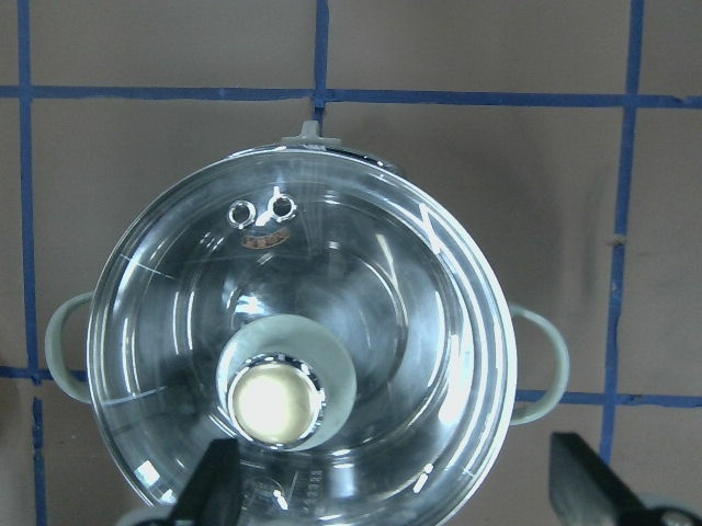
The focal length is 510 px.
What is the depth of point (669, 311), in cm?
40.3
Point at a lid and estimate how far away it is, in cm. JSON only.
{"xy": [293, 274], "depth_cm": 35.2}
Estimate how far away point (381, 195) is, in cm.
28.8
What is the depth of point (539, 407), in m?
0.295
